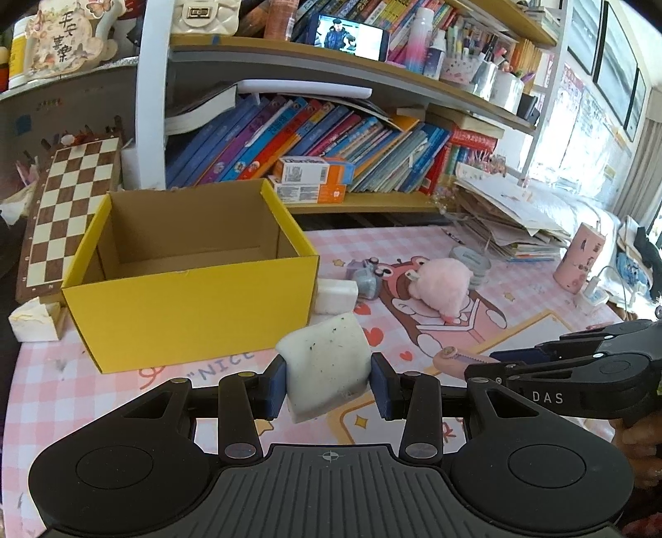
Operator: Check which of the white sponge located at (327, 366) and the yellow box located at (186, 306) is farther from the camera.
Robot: yellow box
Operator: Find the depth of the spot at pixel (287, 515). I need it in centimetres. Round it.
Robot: 4
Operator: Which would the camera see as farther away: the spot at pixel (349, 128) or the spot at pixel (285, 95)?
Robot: spot at pixel (349, 128)
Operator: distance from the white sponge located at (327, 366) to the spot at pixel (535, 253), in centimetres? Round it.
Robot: 75
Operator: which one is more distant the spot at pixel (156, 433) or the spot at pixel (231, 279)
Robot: spot at pixel (231, 279)
